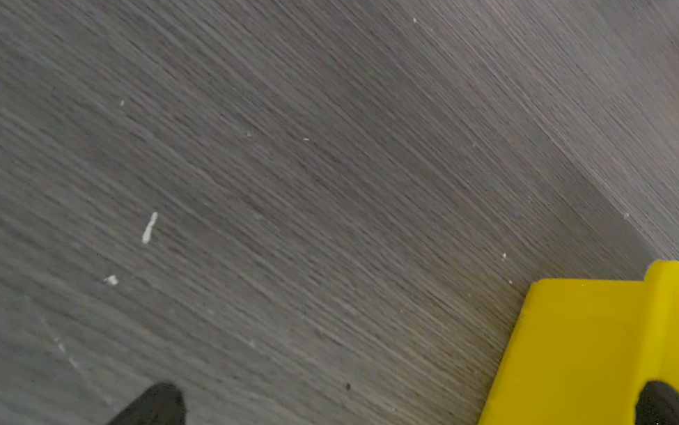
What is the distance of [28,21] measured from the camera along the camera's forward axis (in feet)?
0.503

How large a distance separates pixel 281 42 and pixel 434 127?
8.2 centimetres

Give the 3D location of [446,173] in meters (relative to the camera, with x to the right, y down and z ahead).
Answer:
(0.053, -0.019, 0.223)

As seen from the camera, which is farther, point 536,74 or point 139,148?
point 536,74

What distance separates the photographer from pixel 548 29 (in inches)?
10.71

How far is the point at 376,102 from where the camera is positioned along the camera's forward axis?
8.20 inches

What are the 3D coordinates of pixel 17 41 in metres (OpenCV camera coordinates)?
(-0.098, -0.050, 0.152)

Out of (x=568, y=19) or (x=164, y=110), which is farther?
(x=568, y=19)

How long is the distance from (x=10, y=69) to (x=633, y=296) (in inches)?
9.28

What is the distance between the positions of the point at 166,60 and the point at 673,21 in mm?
404

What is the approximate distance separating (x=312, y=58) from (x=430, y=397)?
0.146 m

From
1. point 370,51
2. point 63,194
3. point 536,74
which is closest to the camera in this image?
point 63,194

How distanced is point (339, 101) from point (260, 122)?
0.120 ft

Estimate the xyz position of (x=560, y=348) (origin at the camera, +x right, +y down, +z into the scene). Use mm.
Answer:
(98, 55, 203)

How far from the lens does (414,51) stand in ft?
0.726

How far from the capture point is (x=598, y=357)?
18.5 cm

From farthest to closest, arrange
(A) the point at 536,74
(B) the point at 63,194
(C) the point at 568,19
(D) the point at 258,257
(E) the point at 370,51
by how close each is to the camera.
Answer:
(C) the point at 568,19
(A) the point at 536,74
(E) the point at 370,51
(D) the point at 258,257
(B) the point at 63,194

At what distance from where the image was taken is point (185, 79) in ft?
0.567

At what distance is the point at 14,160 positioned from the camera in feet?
0.494

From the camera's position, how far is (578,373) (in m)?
0.189

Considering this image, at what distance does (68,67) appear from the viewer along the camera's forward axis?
0.516ft

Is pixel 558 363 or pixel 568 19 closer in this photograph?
pixel 558 363
